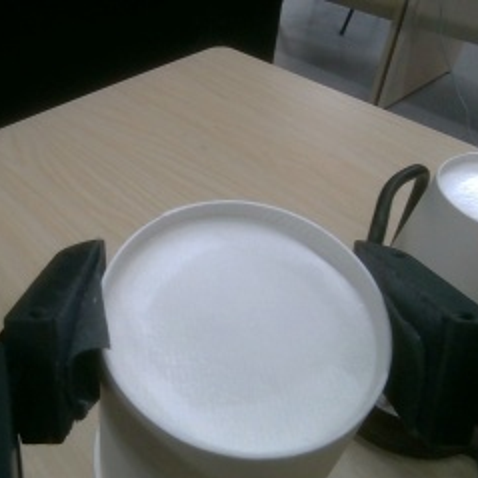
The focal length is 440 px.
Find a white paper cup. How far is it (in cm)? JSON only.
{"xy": [249, 357], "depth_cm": 7.7}
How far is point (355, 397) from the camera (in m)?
0.072
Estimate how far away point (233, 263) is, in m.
0.089
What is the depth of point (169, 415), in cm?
7.0
